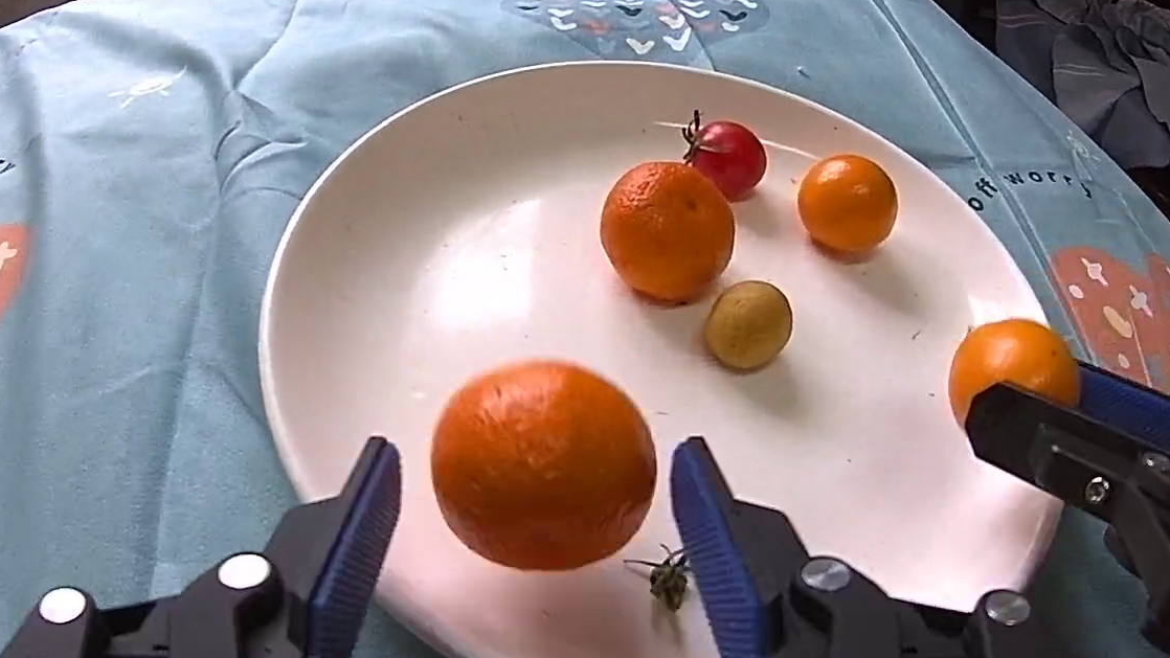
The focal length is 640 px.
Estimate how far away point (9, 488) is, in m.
0.144
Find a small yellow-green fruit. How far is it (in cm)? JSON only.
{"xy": [747, 324], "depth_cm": 18.3}
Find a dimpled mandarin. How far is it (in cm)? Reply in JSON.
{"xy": [667, 229], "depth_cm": 19.5}
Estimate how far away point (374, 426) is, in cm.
16.5
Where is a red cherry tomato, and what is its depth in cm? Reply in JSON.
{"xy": [727, 157], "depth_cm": 24.0}
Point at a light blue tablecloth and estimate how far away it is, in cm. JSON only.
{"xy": [115, 165], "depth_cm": 24.5}
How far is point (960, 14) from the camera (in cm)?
91.7
